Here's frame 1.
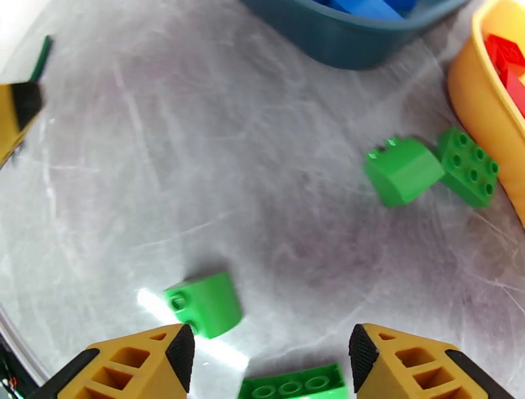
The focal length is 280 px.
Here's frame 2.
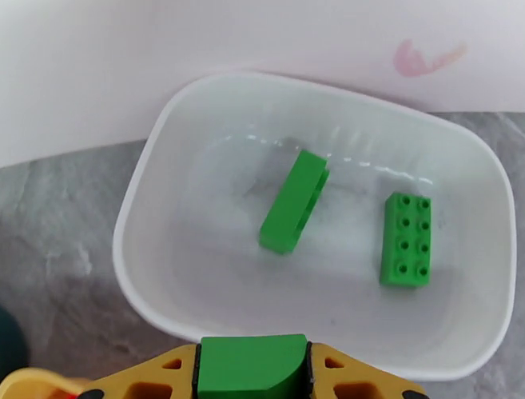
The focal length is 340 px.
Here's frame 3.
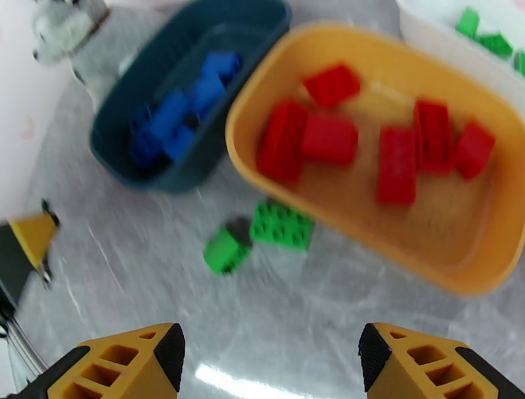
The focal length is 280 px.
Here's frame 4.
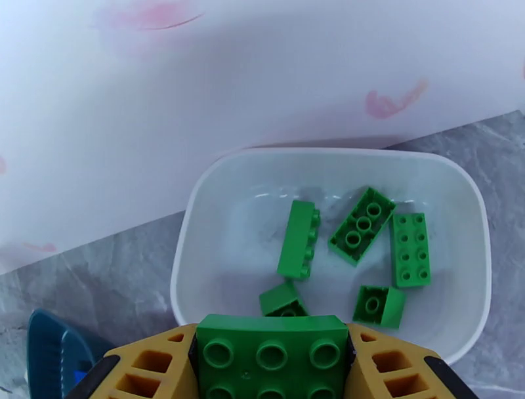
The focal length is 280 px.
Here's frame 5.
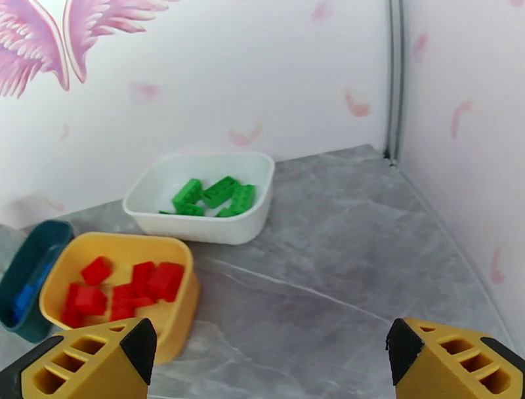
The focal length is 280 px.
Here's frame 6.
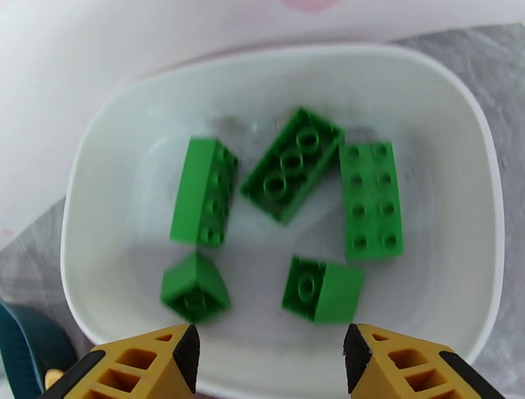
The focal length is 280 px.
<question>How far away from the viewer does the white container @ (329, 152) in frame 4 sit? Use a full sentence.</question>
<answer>The estimated depth of the white container @ (329, 152) in frame 4 from the camera is 0.213 meters.</answer>
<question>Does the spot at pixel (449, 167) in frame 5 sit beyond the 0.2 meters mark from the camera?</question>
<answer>Yes.</answer>
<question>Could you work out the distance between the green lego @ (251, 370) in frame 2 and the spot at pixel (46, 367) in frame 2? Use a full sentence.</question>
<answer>The distance separating the green lego @ (251, 370) in frame 2 and the spot at pixel (46, 367) in frame 2 is roughly 0.219 meters.</answer>
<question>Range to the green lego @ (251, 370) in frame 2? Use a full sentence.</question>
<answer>The range from the camera to the green lego @ (251, 370) in frame 2 is 0.072 meters.</answer>
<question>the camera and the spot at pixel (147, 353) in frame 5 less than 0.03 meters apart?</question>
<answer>No.</answer>
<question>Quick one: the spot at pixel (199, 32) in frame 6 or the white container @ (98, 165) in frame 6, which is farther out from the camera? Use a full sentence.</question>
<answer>Ranking the white container @ (98, 165) in frame 6 and the spot at pixel (199, 32) in frame 6 by depth, the farther comes out as the white container @ (98, 165) in frame 6.</answer>
